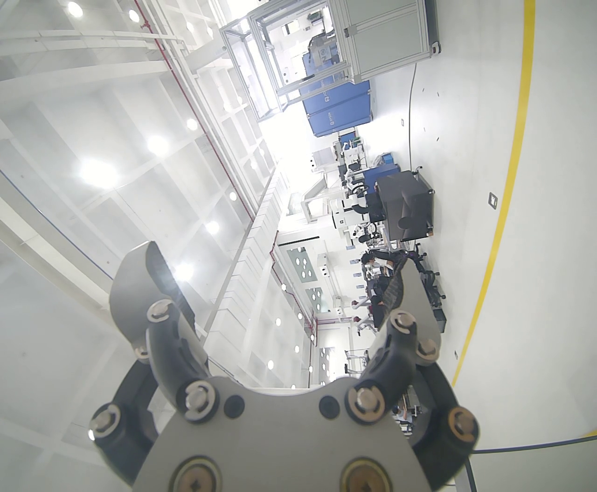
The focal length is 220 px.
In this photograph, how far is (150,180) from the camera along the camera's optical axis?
3945 mm

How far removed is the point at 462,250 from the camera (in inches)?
89.42

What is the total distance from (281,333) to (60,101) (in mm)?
6621

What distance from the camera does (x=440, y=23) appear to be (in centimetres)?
151.4

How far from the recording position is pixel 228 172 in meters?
5.814

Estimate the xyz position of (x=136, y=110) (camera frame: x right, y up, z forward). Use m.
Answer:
(-2.749, 2.531, 3.894)

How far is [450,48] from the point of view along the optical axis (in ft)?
4.862

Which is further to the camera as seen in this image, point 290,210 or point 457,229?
point 290,210

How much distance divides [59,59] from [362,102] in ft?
16.277

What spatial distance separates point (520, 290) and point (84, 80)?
5.165m

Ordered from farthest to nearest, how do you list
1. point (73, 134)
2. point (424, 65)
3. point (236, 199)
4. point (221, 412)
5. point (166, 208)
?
point (236, 199) > point (166, 208) > point (73, 134) > point (424, 65) > point (221, 412)

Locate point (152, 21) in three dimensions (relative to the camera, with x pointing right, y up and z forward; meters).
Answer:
(-2.833, 4.789, 4.244)

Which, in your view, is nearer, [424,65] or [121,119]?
[424,65]

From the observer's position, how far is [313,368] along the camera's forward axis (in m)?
7.330

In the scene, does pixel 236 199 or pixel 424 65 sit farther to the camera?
pixel 236 199

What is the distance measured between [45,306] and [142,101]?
154.15 inches

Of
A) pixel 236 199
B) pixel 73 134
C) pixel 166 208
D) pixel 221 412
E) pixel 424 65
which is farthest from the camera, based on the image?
pixel 236 199

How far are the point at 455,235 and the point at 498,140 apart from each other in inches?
51.90

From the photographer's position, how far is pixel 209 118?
5410 millimetres

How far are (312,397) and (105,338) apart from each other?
4.027m

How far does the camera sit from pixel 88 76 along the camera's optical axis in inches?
109.15

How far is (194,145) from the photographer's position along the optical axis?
16.800ft

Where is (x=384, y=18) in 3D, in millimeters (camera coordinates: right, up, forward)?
(752, 1774, 1579)
